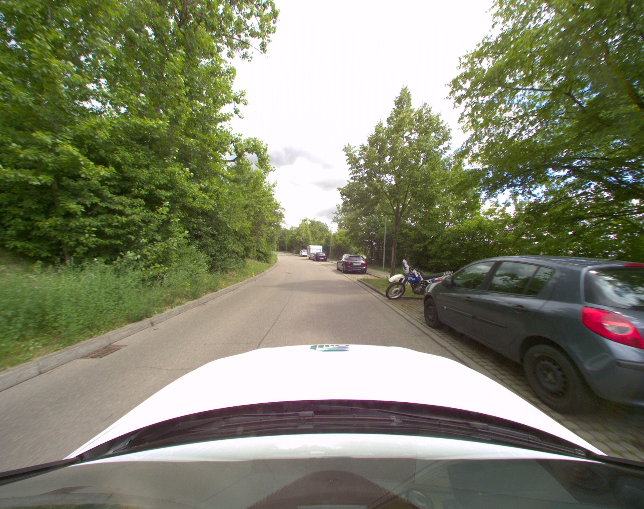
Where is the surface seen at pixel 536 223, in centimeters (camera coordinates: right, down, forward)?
(727, -102, 835)

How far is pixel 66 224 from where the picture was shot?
501 cm

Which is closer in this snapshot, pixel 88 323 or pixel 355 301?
pixel 88 323

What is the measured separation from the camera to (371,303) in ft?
24.2

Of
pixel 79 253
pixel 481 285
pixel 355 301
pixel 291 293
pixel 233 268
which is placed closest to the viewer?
pixel 481 285

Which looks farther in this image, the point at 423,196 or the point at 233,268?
the point at 233,268

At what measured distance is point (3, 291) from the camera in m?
3.33

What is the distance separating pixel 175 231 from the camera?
6.84m

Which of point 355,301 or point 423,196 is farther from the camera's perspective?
point 423,196

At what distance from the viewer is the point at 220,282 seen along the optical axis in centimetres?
879

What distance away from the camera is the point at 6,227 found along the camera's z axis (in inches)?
199

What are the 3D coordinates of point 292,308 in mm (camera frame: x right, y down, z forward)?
(-986, 1587, 7023)

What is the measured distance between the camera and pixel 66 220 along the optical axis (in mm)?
5069

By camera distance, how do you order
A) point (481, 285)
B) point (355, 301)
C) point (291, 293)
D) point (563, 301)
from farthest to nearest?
point (291, 293) > point (355, 301) > point (481, 285) > point (563, 301)

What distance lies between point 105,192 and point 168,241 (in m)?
2.06

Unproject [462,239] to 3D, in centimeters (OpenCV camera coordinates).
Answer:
(841, -83, 1486)

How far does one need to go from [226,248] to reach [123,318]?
631 cm

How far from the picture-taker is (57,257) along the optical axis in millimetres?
5472

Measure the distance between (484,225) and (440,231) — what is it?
2.55 metres

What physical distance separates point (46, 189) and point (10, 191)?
1.68 feet

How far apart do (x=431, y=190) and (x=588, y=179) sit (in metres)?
4.22

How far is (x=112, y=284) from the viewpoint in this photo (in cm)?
547

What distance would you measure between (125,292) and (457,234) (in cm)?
1566
